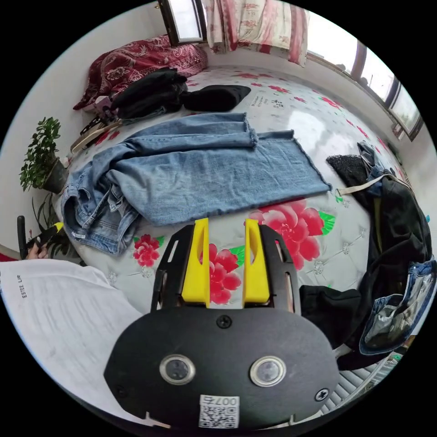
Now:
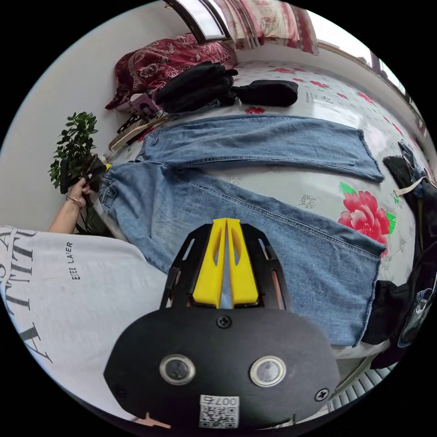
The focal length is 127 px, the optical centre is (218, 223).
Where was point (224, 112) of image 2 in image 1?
[167, 118]
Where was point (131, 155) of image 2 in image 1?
[87, 158]
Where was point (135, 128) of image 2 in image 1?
[94, 131]
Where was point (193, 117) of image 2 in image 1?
[142, 123]
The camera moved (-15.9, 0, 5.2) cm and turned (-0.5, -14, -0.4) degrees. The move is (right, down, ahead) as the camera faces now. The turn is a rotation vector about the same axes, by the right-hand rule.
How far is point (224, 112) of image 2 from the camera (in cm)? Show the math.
Same point in image 1: (167, 118)
Lens distortion: too large to triangulate
Depth by eye ≈ 48.6 cm
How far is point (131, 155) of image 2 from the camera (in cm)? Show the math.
Same point in image 1: (87, 158)
Lens distortion: too large to triangulate
Depth by eye ≈ 64.5 cm
